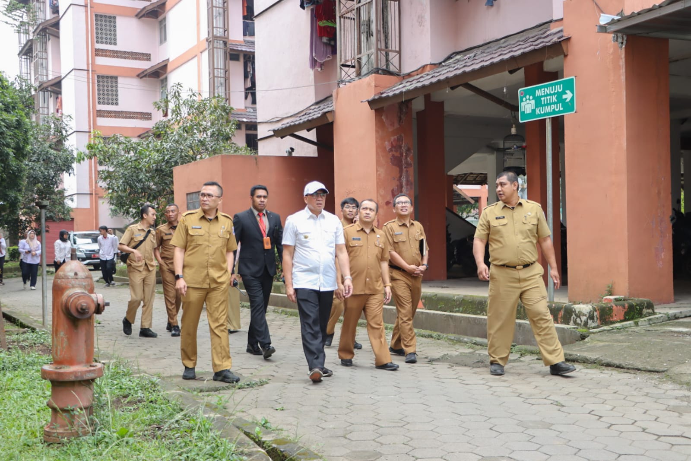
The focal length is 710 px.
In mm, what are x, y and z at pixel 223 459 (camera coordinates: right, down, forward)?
(-673, 1263, 3906)

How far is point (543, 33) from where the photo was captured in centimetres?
1020

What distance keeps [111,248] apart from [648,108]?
15.5 meters

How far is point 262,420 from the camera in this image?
4.89 metres

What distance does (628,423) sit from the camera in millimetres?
4898

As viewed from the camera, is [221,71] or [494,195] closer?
[494,195]

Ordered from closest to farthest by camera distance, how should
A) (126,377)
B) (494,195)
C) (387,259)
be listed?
1. (126,377)
2. (387,259)
3. (494,195)

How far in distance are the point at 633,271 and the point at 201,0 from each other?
26.5 m

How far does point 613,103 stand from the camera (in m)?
8.49

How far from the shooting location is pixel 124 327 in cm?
1011

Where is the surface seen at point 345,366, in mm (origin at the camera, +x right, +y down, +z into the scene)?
(2, 1406, 7340)

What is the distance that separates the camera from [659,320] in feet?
26.6

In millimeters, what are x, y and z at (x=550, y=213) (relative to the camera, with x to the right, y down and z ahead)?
(2421, -199, 8359)

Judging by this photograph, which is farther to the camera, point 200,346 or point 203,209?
point 200,346

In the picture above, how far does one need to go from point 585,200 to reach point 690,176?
1347 centimetres

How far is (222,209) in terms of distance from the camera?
15.8 metres

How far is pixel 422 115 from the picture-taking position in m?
14.6

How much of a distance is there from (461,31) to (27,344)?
8.96m

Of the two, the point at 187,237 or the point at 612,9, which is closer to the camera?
the point at 187,237

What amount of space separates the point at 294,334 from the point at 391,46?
6.31 metres

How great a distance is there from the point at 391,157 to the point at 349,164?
3.39 feet

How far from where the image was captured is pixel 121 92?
37250 mm

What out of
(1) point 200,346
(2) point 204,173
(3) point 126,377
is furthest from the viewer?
(2) point 204,173
